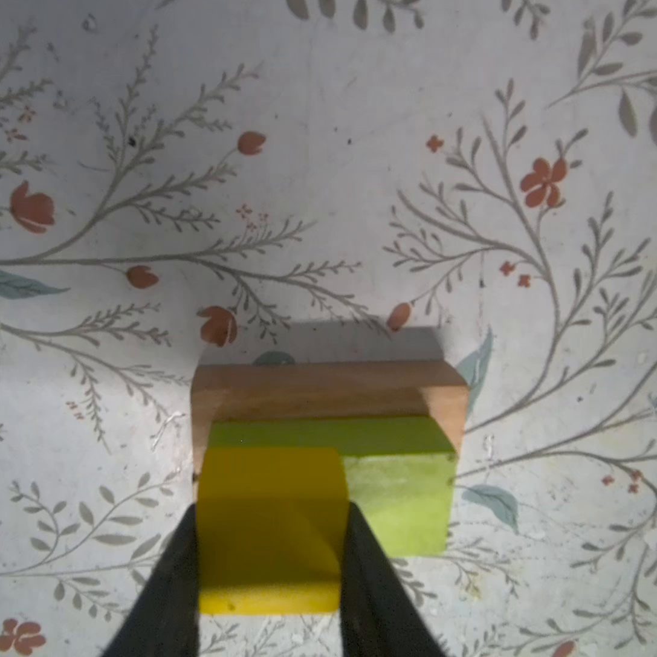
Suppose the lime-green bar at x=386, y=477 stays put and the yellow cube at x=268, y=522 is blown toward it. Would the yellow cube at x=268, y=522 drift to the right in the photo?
Yes

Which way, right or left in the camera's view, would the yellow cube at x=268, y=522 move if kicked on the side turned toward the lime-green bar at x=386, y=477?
Left

